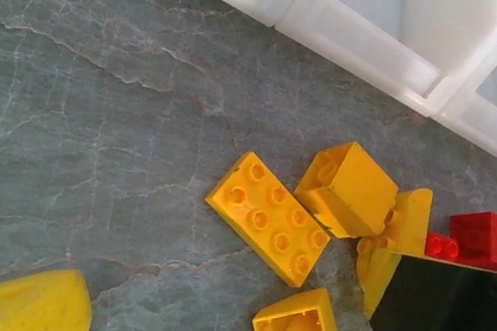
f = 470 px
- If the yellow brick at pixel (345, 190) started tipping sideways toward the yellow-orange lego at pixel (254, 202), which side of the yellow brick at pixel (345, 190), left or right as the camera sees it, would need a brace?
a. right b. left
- b
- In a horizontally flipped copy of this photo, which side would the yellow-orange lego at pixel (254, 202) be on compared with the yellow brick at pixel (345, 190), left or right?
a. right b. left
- a
